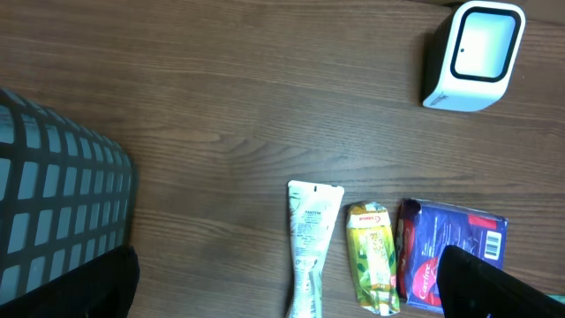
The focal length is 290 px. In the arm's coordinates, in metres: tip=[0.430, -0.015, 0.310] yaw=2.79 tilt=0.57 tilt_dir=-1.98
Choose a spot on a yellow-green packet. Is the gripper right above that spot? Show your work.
Yellow-green packet: pixel (369, 233)
Where the gripper would land: (274, 208)
Gap right in the picture: about 0.120 m
Gap up in the picture: about -0.028 m
Picture right, in the arm's axes = (cos(yaw), sin(yaw)) = (cos(2.79), sin(2.79)) = (-0.939, 0.344)
Picture up, in the arm's axes = (-sin(yaw), cos(yaw)) = (-0.344, -0.939)
Move = gap right * picture right + gap up * picture up = 0.120 * (-0.939, 0.344) + (-0.028) * (-0.344, -0.939) = (-0.103, 0.068) m
New position = tip + move = (0.430, -0.015) + (-0.103, 0.068) = (0.327, 0.053) m
Distance to move = sqrt((-0.103)^2 + 0.068^2) = 0.123 m
Lined up (within 0.02 m)? 0.123 >= 0.02, so no
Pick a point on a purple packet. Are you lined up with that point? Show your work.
Purple packet: pixel (438, 225)
Where the gripper would land: (274, 208)
Gap right in the picture: about 0.201 m
Gap up in the picture: about -0.016 m
Picture right, in the arm's axes = (cos(yaw), sin(yaw)) = (cos(2.79), sin(2.79)) = (-0.939, 0.344)
Picture up, in the arm's axes = (-sin(yaw), cos(yaw)) = (-0.344, -0.939)
Move = gap right * picture right + gap up * picture up = 0.201 * (-0.939, 0.344) + (-0.016) * (-0.344, -0.939) = (-0.183, 0.084) m
New position = tip + move = (0.430, -0.015) + (-0.183, 0.084) = (0.247, 0.069) m
Distance to move = sqrt((-0.183)^2 + 0.084^2) = 0.201 m
Lined up (within 0.02 m)? 0.201 >= 0.02, so no
